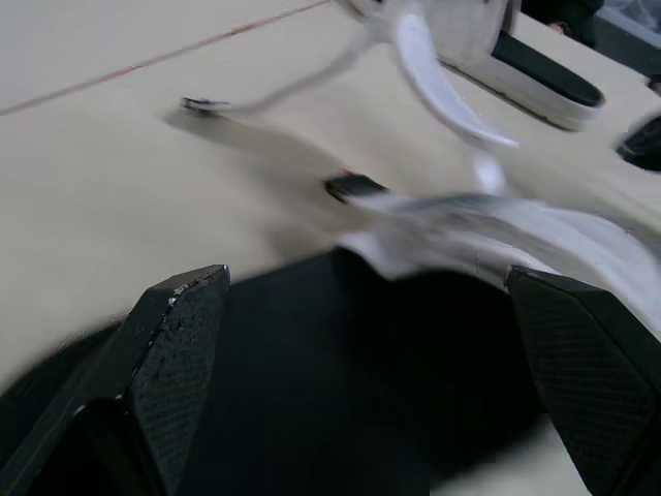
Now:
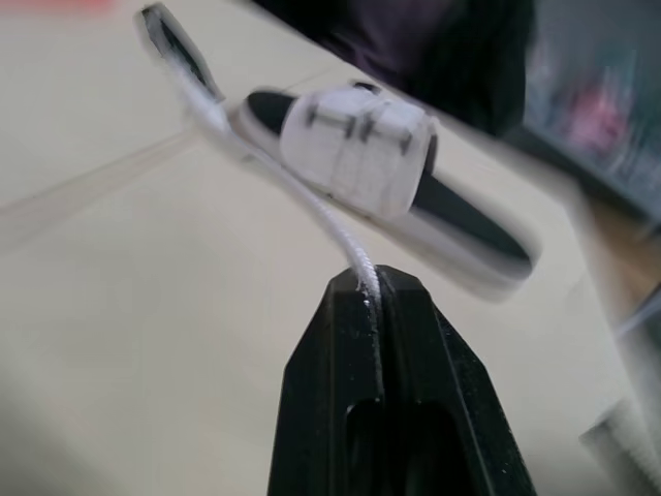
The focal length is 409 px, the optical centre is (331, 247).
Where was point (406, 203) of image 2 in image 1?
[488, 51]
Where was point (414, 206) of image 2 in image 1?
[494, 56]
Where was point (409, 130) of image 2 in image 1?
out of view
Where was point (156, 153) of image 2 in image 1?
[288, 26]
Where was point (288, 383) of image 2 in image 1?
on the gripper
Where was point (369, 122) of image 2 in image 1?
out of view
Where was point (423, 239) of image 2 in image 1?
[500, 84]
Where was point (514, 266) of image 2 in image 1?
[584, 101]
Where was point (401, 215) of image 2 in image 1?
[480, 64]
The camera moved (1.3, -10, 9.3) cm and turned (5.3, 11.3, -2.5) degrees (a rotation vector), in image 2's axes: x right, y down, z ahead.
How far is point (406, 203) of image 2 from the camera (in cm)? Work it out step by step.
In image 1: (488, 51)
Lens distortion: small
Without the rotation = (488, 51) rotated by (-5.3, -11.3, 2.5) degrees = (404, 109)
Disparity in y = 109 - 203 = -94 px
Pixels from centre = 109 - 247 = -138 px
Depth = (focal length · move down - pixels from centre · move ahead) / disparity = (409 · (-10) - (-138) · 9.3) / (-94) = (-4090 - (-1283.4)) / (-94) = -2806.6 / (-94) = 29.9 cm
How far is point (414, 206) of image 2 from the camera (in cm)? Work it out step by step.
In image 1: (494, 56)
Lens distortion: small
Without the rotation = (494, 56) rotated by (-5.3, -11.3, 2.5) degrees = (409, 114)
Disparity in y = 114 - 206 = -92 px
Pixels from centre = 114 - 247 = -133 px
Depth = (focal length · move down - pixels from centre · move ahead) / disparity = (409 · (-10) - (-133) · 9.3) / (-92) = (-4090 - (-1236.9)) / (-92) = -2853.1 / (-92) = 31.0 cm
